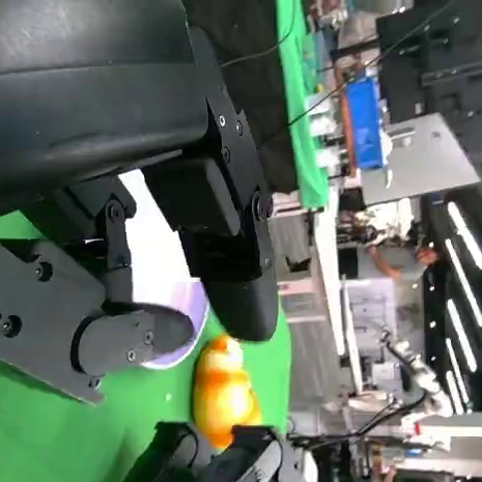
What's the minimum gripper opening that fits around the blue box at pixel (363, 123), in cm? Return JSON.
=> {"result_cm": 8.2}
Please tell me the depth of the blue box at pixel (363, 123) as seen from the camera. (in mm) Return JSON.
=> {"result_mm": 1132}
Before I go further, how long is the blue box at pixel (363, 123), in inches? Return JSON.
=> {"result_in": 9.9}
